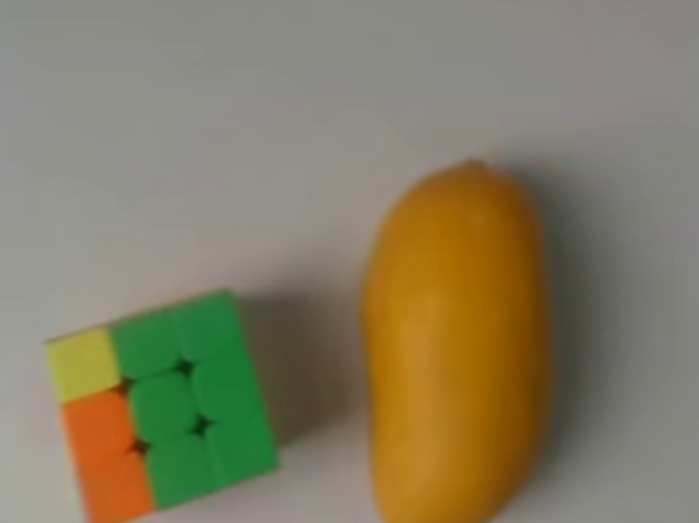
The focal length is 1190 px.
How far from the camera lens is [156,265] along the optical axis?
396 mm

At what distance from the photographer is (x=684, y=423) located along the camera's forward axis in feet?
1.405

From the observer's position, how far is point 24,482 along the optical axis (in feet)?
1.246

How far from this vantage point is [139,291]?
394 millimetres

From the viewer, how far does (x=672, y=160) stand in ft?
1.436

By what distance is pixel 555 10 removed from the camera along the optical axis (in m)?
0.435

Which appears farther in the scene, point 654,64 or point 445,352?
point 654,64

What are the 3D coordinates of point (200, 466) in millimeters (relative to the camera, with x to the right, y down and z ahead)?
(-42, 57, 339)

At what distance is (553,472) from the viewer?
41.7 centimetres

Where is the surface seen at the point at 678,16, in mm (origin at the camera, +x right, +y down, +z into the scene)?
(122, -91, 444)

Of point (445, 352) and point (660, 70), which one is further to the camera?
point (660, 70)

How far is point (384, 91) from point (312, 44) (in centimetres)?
3.0

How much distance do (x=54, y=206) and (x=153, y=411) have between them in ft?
0.297

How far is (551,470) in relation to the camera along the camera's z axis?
1.369ft

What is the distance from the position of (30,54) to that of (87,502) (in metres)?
0.154

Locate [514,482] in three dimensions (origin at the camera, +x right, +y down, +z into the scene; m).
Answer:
(0.051, 0.068, 0.378)

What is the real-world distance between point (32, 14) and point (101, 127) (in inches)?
1.76

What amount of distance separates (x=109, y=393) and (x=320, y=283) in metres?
0.095

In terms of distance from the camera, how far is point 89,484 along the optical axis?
0.333 m

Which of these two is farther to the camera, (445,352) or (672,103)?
(672,103)

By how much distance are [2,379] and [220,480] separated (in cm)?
8.9
